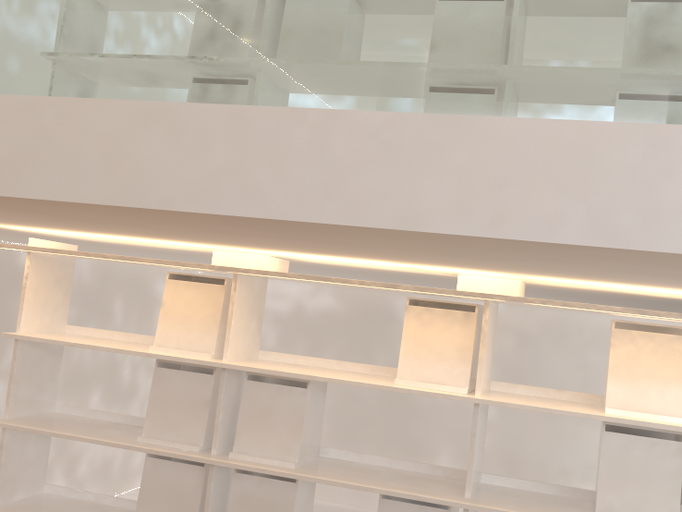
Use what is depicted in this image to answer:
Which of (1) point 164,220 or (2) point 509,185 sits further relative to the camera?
(1) point 164,220

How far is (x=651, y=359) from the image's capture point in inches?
101

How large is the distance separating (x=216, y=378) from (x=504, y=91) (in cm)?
178

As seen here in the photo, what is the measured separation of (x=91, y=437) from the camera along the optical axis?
2.98 metres

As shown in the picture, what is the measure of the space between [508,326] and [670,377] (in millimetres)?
4171

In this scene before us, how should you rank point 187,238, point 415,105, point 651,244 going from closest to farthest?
point 651,244 < point 415,105 < point 187,238

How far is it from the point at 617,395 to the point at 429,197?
1.39 m

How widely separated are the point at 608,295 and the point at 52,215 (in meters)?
2.05

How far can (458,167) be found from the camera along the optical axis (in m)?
1.49

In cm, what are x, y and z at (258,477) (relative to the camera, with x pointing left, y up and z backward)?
(29, -78, -291)

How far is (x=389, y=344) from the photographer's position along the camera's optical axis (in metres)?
6.96

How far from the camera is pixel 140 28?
1840 mm

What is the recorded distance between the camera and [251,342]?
312 cm

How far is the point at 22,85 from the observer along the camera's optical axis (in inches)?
75.4

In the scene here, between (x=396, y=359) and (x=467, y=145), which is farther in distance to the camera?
(x=396, y=359)

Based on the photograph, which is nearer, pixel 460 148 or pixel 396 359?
pixel 460 148

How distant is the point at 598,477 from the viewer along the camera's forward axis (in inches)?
101

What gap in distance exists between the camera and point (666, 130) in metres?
1.40

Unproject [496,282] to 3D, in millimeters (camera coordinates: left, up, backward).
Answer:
(-513, -87, -2688)

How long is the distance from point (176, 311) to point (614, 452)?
1.59m

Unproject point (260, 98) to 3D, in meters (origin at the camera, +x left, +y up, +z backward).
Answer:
(0.17, 0.33, -1.74)

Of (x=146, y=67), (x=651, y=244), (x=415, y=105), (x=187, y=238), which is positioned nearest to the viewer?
(x=651, y=244)

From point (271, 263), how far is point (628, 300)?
154cm
